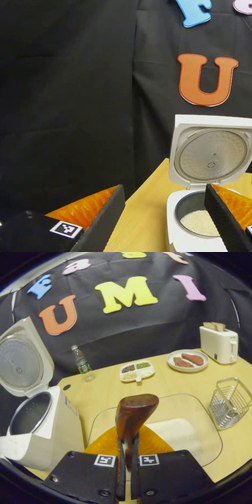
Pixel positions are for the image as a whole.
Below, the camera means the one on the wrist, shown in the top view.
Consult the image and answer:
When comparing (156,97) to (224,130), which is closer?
(224,130)

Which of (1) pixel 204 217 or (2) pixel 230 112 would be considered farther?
(2) pixel 230 112

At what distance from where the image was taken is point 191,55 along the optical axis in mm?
776

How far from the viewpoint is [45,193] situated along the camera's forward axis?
0.65 meters

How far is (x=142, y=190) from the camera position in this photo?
60.9cm

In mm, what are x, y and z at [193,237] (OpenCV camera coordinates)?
(116, 271, 272)

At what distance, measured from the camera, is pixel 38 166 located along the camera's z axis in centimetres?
61.6

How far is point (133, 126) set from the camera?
0.98 metres

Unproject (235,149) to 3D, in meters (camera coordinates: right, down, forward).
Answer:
(0.260, 0.071, 0.358)

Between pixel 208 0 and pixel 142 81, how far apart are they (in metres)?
0.66

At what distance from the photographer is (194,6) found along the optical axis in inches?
27.02

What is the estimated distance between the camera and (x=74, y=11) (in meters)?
0.56

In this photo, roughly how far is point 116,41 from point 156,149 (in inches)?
27.61

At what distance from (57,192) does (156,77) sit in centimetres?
81.1

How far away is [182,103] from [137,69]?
12.63 inches

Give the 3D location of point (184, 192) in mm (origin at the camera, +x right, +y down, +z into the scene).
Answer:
(147, 209, 423)

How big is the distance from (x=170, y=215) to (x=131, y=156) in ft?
2.15

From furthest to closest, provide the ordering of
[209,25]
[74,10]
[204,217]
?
[209,25] > [74,10] > [204,217]

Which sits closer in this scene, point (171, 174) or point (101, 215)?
point (101, 215)

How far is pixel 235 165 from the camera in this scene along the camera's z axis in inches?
15.18

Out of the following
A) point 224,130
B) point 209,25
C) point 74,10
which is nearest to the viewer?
point 224,130

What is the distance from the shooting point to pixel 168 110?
889mm

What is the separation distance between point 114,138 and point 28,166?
1.501 ft
